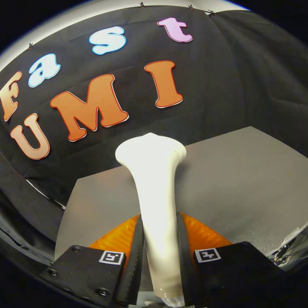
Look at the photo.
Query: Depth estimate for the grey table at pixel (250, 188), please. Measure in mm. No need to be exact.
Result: Roughly 160 millimetres from the viewpoint.
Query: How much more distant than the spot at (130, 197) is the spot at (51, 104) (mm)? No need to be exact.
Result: 372 millimetres farther.
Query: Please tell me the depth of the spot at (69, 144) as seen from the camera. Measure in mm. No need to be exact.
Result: 763 millimetres or so.
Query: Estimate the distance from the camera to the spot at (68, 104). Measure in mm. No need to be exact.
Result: 647 millimetres, roughly.
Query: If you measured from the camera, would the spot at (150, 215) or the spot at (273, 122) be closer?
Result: The spot at (150, 215) is the nearer one.
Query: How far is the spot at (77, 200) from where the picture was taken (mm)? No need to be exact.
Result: 271 millimetres, roughly.
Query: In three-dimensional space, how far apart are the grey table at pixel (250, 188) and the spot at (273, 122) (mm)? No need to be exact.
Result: Approximately 988 millimetres.
